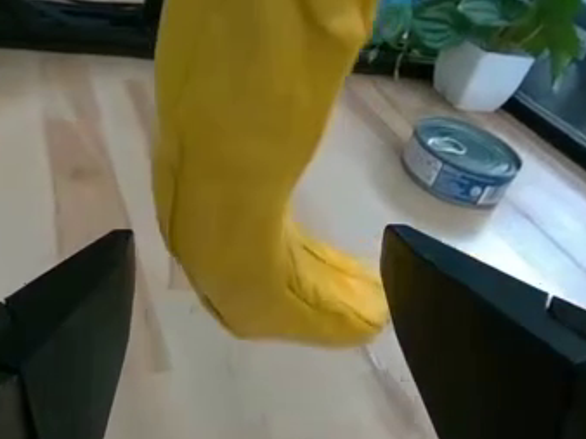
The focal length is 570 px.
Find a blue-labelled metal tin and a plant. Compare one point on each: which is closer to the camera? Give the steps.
Blue-labelled metal tin: at (460, 160), depth: about 42.8 cm
Plant: at (510, 13), depth: about 52.4 cm
Depths: 42.8 < 52.4
Closer to the camera: blue-labelled metal tin
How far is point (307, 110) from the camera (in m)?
0.079
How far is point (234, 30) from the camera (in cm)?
7.5
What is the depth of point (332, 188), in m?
0.411
